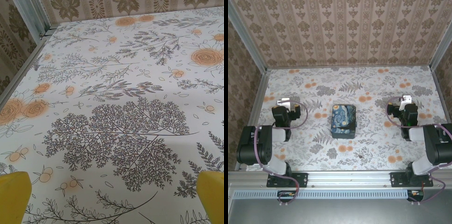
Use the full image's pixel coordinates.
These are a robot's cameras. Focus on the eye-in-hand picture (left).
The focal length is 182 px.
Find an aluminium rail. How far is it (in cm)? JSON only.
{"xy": [31, 21], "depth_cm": 41.4}
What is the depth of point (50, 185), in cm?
16.8
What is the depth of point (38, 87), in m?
0.265
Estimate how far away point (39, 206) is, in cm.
15.8
